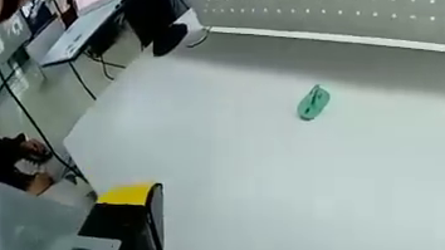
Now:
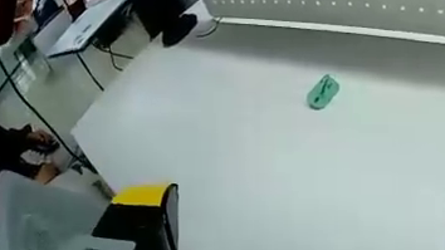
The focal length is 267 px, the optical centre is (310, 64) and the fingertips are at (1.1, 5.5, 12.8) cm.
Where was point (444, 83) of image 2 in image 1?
[437, 91]
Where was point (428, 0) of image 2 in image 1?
[419, 7]
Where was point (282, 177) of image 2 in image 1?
[273, 188]
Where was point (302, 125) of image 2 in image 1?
[293, 134]
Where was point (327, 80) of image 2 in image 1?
[317, 90]
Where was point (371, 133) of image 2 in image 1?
[363, 143]
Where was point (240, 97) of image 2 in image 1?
[230, 107]
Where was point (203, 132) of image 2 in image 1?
[193, 141]
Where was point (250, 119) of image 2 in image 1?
[241, 130]
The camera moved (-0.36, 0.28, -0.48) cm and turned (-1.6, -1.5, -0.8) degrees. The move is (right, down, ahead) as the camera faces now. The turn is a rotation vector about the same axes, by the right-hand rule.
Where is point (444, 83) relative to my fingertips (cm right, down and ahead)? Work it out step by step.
In image 1: (437, 91)
Lens distortion: too large to triangulate
Depth ≈ 28.9 cm
Right of the camera ≈ 16.0 cm
Down from the camera ≈ 2.3 cm
From the fingertips = (right, down, depth) - fingertips = (16.0, 2.3, 28.9) - (1.1, 5.5, 12.8) = (14.9, -3.2, 16.1) cm
If I closed now, would that point be between the fingertips? no
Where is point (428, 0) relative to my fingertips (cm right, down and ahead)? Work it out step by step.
In image 1: (419, 7)
Lens distortion: too large to triangulate
Depth ≈ 31.2 cm
Right of the camera ≈ 15.1 cm
Down from the camera ≈ -8.2 cm
From the fingertips = (right, down, depth) - fingertips = (15.1, -8.2, 31.2) - (1.1, 5.5, 12.8) = (14.0, -13.7, 18.4) cm
If I closed now, would that point be between the fingertips? no
